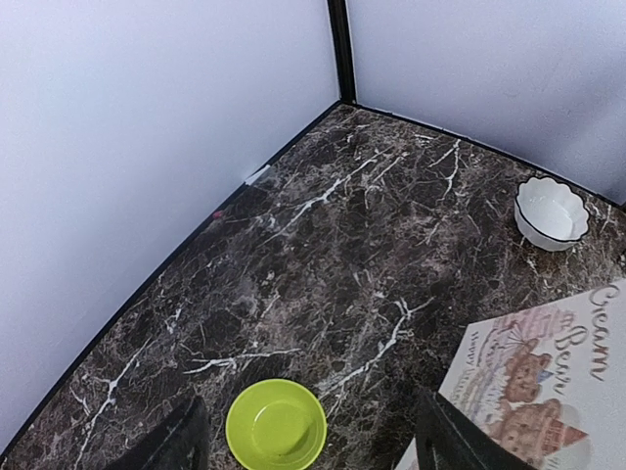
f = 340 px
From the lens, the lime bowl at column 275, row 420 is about 35.9 centimetres away.
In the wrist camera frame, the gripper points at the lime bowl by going down.
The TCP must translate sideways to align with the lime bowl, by 3.9 centimetres to the left.
